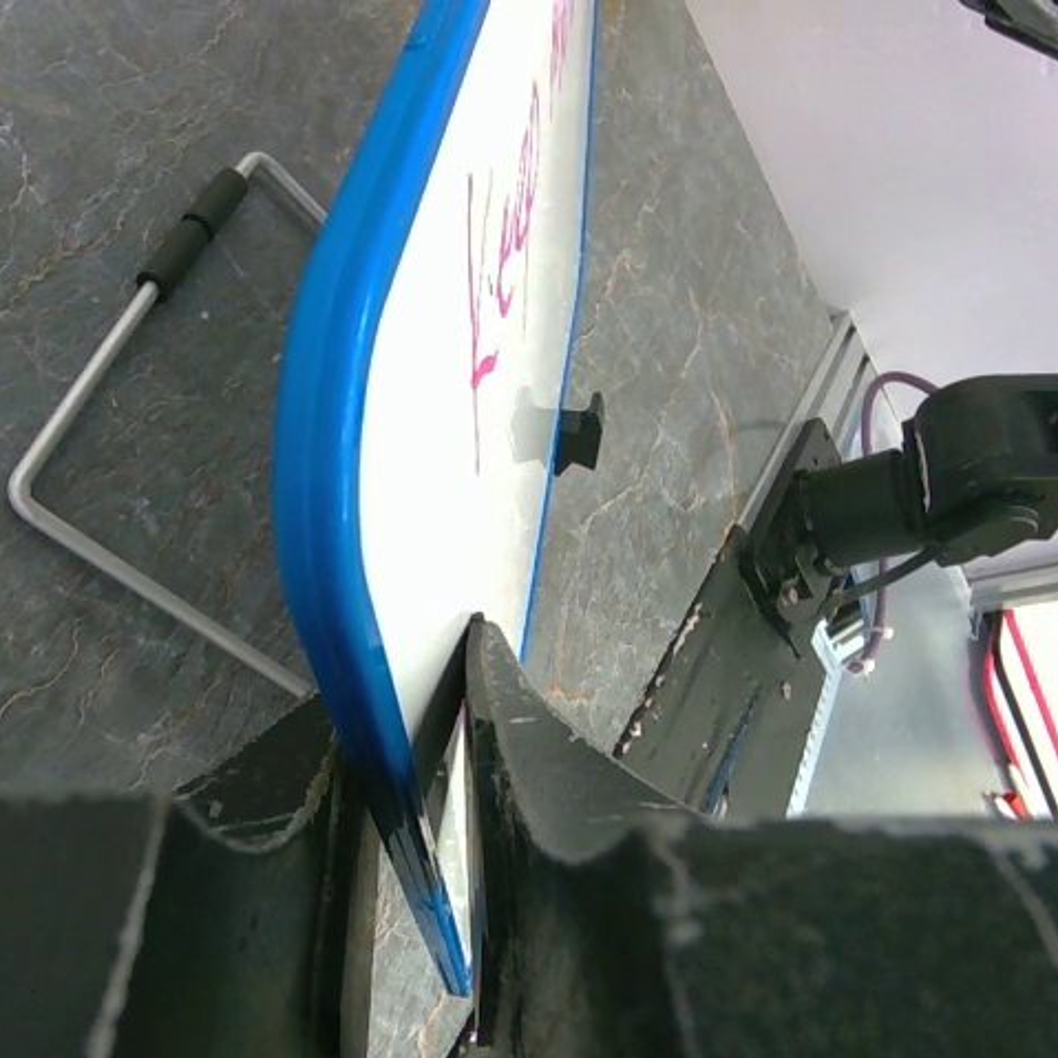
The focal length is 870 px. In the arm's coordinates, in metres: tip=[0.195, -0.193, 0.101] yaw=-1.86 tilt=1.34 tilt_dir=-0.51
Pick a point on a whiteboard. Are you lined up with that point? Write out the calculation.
Whiteboard: pixel (427, 358)
Where the gripper would land if lowered vertically: (165, 718)
Error right in the picture ≈ -0.050 m (measured in the arm's xy plane; from this camera angle, the point appears right of the landing spot)
Error up in the picture ≈ 0.007 m
Picture right, in the arm's axes = (cos(yaw), sin(yaw)) = (cos(-1.86), sin(-1.86)) = (-0.285, -0.958)
Picture up, in the arm's axes = (-sin(yaw), cos(yaw)) = (0.958, -0.285)
Move = error right * picture right + error up * picture up = -0.050 * (-0.285, -0.958) + 0.007 * (0.958, -0.285) = (0.021, 0.046) m
Target = tip + move = (0.195, -0.193) + (0.021, 0.046) = (0.216, -0.147) m
Length of the move = sqrt(0.021^2 + 0.046^2) = 0.051 m
Lined up (within 0.02 m)? 0.051 >= 0.02, so no
